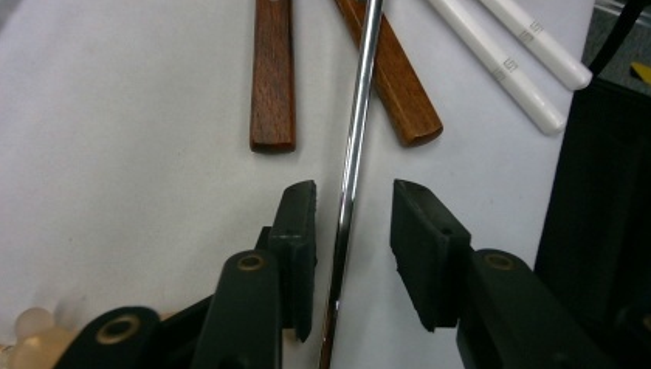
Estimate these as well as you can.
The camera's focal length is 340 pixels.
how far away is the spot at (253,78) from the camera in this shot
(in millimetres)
I'd estimate 122 mm.
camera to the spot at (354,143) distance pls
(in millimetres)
That's 125 mm.
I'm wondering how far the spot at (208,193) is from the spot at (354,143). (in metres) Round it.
My estimate is 0.06 m.
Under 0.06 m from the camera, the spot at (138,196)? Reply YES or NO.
NO
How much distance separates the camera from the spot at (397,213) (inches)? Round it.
I'd say 4 in.
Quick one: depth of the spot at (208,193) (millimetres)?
Depth: 121 mm.
